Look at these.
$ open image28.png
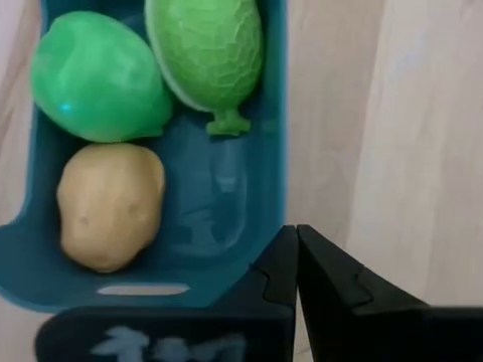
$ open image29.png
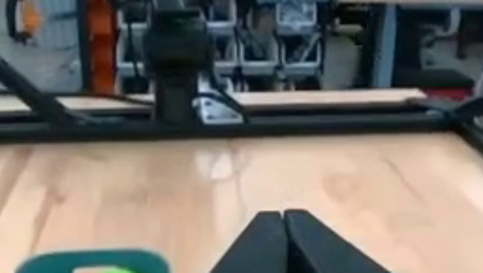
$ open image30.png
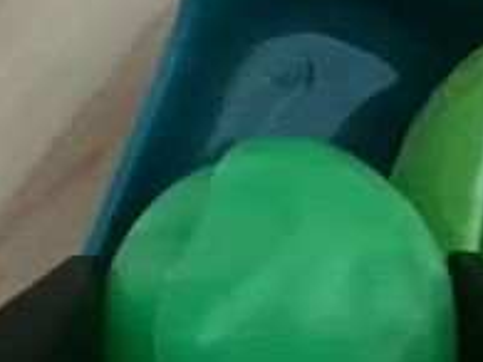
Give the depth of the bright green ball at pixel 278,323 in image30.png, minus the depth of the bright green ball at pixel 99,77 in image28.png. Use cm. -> -4.0
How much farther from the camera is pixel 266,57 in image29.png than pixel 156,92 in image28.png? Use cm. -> 209.1
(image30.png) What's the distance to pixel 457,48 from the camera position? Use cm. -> 14.5
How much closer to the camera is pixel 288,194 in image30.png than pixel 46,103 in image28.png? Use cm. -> 3.4
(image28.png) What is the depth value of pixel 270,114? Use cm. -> 15.3
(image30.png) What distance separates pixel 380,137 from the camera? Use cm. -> 14.8
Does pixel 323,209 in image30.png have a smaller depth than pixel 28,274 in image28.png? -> Yes
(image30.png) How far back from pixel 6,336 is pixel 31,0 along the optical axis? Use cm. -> 6.4
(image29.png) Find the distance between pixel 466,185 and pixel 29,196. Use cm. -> 45.3
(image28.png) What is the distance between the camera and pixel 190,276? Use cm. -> 14.4
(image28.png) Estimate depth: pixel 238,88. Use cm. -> 14.2
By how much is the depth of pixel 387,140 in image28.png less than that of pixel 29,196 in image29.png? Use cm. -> 43.1
